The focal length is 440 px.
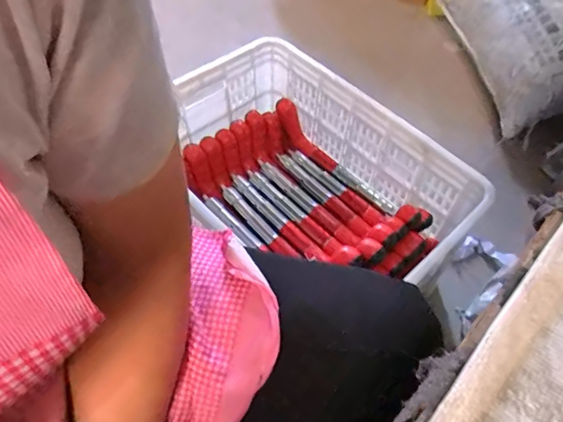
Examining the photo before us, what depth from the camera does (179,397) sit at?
0.368 meters

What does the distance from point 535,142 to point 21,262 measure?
113.5cm

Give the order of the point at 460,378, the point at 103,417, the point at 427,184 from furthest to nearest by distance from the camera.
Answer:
the point at 427,184, the point at 103,417, the point at 460,378

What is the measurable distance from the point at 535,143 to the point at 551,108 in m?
0.167

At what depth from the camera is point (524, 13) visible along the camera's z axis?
3.444 feet

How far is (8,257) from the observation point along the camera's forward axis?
0.544 feet

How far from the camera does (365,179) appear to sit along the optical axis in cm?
87.9

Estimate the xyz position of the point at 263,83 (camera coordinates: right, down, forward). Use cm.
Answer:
(-3.5, -26.3, 91.5)

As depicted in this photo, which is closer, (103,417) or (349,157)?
(103,417)

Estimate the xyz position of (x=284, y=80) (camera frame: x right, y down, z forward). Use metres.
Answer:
(0.008, -0.268, 0.911)

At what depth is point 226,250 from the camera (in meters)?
0.400

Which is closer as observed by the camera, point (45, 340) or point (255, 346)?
point (45, 340)

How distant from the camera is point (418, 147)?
28.07 inches

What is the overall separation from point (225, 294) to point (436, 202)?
1.660 feet

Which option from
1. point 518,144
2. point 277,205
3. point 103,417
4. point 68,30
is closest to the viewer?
point 68,30

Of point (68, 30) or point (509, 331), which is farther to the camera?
point (509, 331)

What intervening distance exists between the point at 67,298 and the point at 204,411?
0.728 ft

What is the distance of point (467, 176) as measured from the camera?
2.177 ft

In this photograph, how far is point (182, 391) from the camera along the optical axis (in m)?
0.367

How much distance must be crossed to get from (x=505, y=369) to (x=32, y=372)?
8.34 inches

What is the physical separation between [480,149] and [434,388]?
1.172 metres

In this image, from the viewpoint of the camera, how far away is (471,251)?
3.036ft

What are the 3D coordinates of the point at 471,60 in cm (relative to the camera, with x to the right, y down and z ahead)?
(54.7, -43.3, 123.1)
